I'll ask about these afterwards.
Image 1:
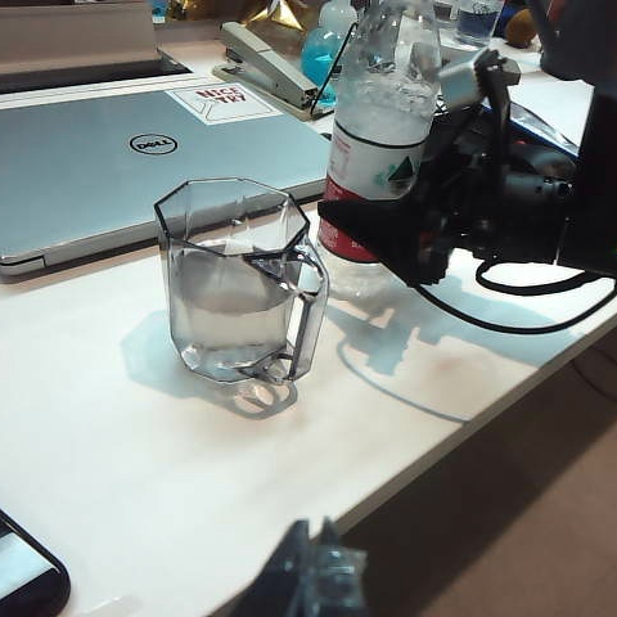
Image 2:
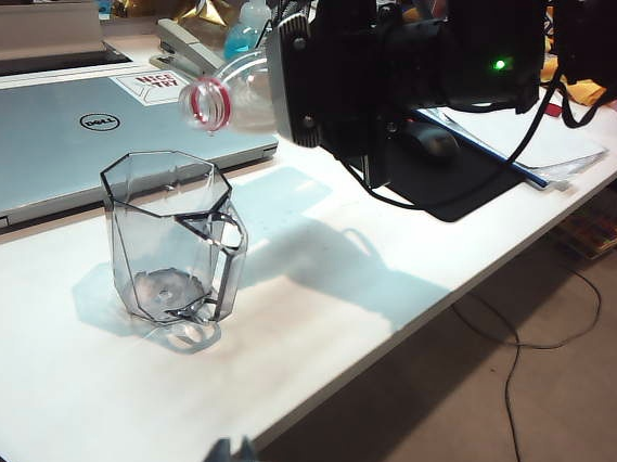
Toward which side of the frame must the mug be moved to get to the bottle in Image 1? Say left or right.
right
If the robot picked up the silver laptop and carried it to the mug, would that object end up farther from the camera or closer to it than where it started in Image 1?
closer
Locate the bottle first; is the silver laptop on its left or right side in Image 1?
left
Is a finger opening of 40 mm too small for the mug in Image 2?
yes
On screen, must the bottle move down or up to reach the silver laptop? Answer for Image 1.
down
